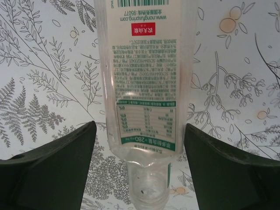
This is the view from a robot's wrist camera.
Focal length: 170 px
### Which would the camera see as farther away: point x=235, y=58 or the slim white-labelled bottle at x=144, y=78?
point x=235, y=58

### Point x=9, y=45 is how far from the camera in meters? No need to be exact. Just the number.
0.16

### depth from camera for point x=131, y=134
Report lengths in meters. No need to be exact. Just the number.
0.12

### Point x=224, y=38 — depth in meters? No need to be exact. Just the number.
0.14

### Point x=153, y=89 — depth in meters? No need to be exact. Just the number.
0.10

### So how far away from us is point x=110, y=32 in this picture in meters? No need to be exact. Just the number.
0.09

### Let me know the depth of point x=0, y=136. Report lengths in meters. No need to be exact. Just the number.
0.20

